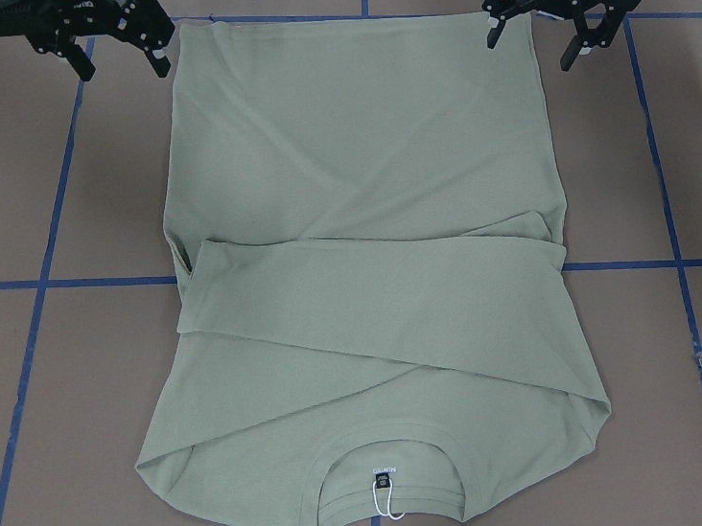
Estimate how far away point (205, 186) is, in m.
0.871
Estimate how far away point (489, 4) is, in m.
0.706
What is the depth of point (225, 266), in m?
0.810
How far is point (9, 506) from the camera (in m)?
0.708
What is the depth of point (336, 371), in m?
0.781
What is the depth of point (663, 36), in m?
1.013
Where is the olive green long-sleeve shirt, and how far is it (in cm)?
(378, 321), 80.0 cm
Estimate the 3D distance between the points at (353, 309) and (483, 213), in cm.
21.3
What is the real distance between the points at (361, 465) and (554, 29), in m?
0.672
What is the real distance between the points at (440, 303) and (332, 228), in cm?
16.7
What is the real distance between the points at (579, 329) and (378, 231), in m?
0.275
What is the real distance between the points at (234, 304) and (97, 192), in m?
0.253
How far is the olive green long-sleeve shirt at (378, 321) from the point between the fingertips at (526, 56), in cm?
36.0
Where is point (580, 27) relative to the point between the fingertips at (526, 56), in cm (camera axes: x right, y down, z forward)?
4.9, -2.1, -5.2
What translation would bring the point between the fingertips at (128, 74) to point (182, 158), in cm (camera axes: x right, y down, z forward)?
0.8, 8.7, 15.0
